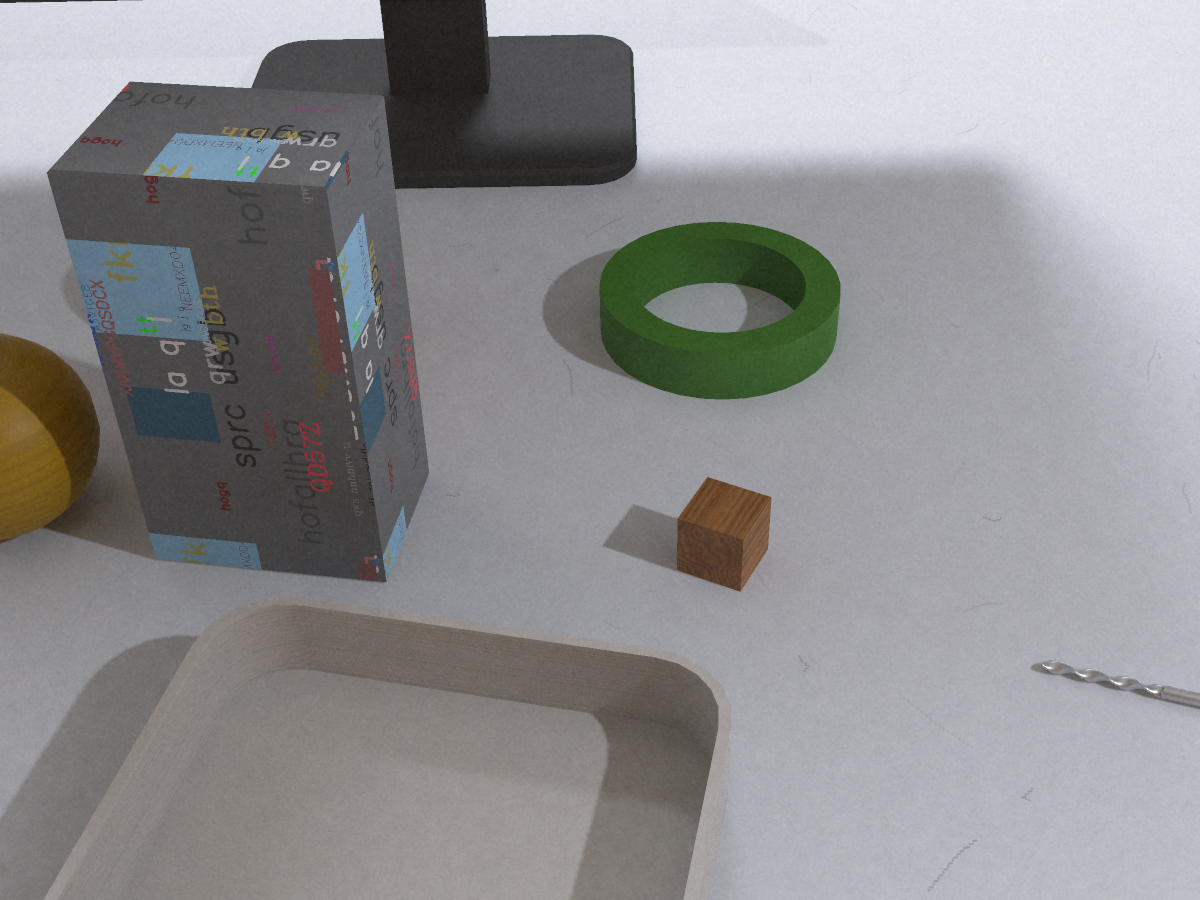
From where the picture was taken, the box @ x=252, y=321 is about 0.488m away.
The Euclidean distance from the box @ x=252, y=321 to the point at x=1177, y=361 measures 0.399m.
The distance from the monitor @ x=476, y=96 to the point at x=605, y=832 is 0.500m.
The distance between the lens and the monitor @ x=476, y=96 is 0.844m.
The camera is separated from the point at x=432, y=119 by 0.823m.
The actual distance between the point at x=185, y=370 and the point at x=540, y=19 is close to 0.517m.
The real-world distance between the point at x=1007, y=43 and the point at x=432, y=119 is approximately 0.354m.
